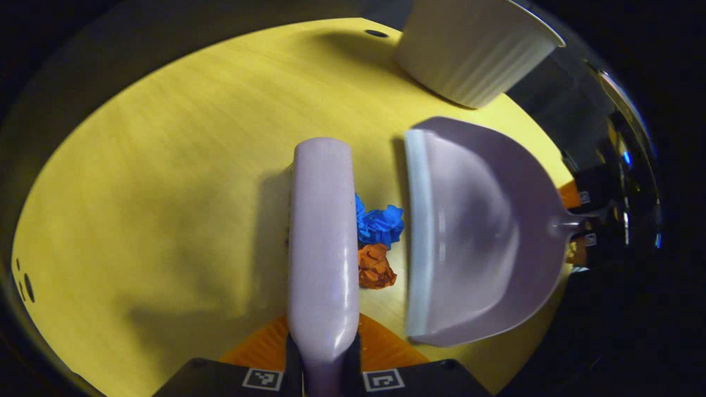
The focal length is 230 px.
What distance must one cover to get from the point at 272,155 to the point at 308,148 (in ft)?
0.220

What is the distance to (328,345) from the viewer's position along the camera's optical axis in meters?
0.088

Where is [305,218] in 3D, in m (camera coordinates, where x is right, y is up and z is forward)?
(-0.025, -0.012, 0.117)

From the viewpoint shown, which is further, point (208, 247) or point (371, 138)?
point (371, 138)

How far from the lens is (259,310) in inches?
5.56

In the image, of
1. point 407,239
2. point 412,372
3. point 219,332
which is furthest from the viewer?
point 407,239

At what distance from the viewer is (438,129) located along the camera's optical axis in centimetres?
23.7

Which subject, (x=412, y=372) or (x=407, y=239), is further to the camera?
(x=407, y=239)

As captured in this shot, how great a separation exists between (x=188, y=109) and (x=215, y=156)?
0.092 meters

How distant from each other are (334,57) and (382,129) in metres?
0.168

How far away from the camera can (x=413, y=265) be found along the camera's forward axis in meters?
0.187

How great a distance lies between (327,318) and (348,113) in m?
0.222

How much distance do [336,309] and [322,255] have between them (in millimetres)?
32

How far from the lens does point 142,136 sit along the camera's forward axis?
157mm

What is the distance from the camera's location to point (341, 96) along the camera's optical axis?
0.785 feet

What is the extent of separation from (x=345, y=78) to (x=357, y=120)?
0.087 meters

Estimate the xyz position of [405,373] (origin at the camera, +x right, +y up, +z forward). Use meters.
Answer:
(0.025, -0.078, 0.062)

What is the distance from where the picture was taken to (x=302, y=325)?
9.2 centimetres

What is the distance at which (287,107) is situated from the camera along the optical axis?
21.4 centimetres

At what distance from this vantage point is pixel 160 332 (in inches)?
4.07

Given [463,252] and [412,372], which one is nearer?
[412,372]

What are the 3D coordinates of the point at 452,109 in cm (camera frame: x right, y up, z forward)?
(15.6, 15.5, 29.5)

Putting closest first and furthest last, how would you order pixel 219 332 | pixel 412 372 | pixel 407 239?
pixel 412 372
pixel 219 332
pixel 407 239
